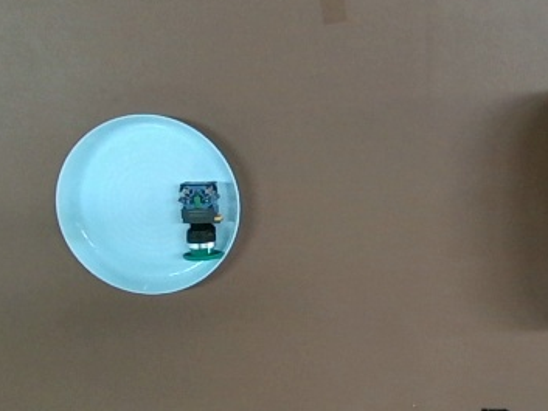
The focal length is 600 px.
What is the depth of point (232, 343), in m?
0.650
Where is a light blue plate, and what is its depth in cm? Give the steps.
Pixel: (123, 227)
Edges: (148, 115), (148, 293)
Apparent size = 293 − 115 = 178 px
True size ≈ 18.4 cm
Distance from the camera = focal length × true size ÷ apparent size = 600 × 18.4 ÷ 178 = 62.0 cm
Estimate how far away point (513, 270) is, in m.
0.641
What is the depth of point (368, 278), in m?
0.640
